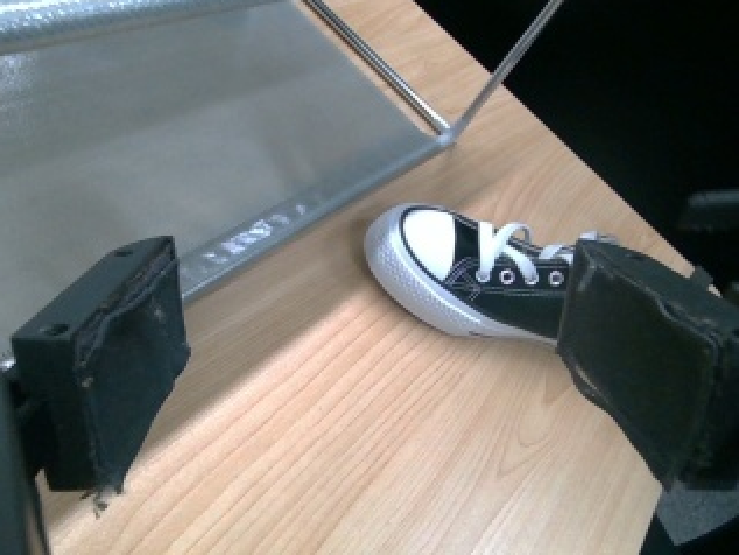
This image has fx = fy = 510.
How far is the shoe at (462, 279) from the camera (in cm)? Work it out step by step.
Physical span: about 7.7 cm
Opposite edges: (452, 331), (475, 220)
Span in the image = sqrt((475 - 452)^2 + (331 - 220)^2) = 113 px
Distance from the camera = focal length * physical span / span in the image = 510 * 7.7 / 113 = 34.8 cm
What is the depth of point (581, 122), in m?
0.65
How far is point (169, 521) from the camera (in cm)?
23.5
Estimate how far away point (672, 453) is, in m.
0.08
